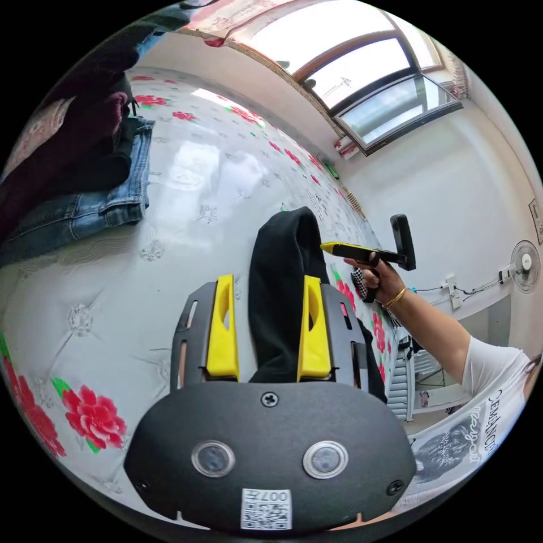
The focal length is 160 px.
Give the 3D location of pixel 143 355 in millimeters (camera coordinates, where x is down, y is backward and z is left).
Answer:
(90, -130, 147)

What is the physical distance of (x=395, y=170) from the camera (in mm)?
1137

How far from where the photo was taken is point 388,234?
1.380 m

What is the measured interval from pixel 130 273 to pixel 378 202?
6.423 feet

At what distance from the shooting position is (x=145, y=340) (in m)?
0.139

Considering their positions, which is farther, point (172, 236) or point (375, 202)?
point (375, 202)

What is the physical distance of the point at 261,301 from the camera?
0.250 metres

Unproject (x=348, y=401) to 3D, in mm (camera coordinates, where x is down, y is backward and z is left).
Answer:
(46, -44, -28)

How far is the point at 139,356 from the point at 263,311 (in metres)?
0.183

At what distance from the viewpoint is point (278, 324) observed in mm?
242

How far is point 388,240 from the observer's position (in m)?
1.394

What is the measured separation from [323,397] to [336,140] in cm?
205.1

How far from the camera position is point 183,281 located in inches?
7.76

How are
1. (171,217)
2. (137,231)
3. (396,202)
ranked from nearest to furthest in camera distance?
(137,231) < (171,217) < (396,202)

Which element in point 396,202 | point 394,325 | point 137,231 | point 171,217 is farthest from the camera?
point 396,202

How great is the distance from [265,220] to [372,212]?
165.1 centimetres

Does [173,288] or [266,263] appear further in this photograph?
[266,263]

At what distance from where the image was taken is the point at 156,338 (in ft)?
0.488

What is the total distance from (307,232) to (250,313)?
0.196 metres

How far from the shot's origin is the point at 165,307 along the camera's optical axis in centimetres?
17.0

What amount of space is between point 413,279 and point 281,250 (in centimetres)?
170.1

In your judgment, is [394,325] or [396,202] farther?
[396,202]

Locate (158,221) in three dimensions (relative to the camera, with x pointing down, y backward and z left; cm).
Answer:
(-8.3, -19.7, 17.4)
